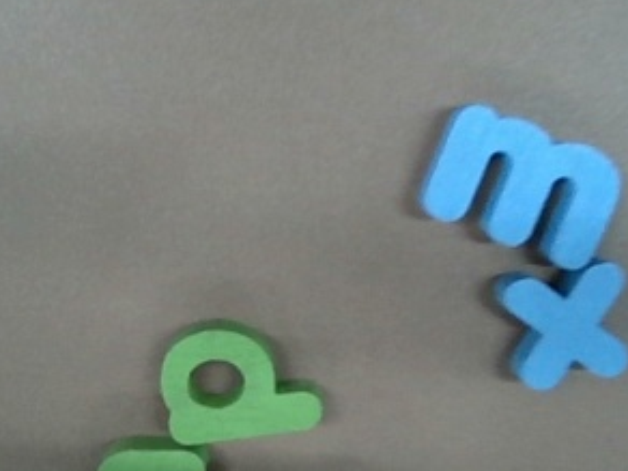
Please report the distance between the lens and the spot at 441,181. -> 0.17 m
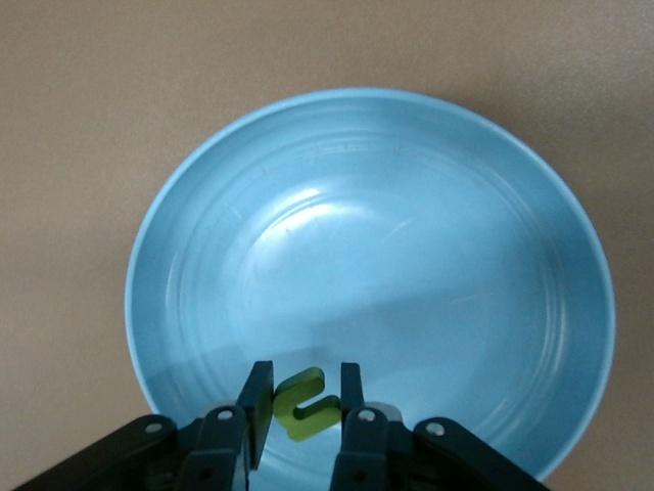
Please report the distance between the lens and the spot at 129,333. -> 0.17 m
